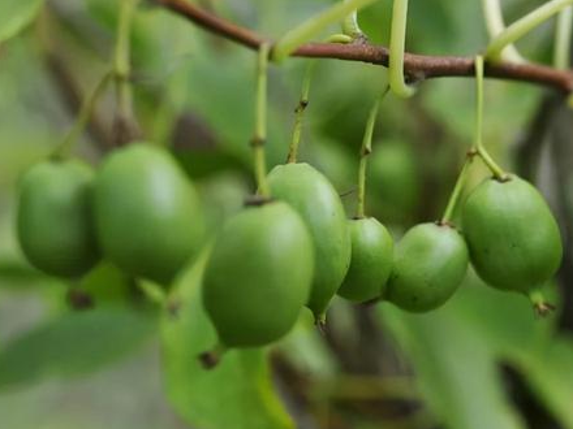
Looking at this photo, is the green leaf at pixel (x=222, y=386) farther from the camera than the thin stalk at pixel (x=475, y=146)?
yes

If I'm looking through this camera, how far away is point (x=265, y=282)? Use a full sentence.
Seen from the camera, point (x=265, y=282) lies at a depth of 21.1cm.

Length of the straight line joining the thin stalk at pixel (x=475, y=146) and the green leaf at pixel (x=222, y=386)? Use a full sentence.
The vector from the thin stalk at pixel (x=475, y=146) to the green leaf at pixel (x=222, y=386) has a length of 8.2cm.

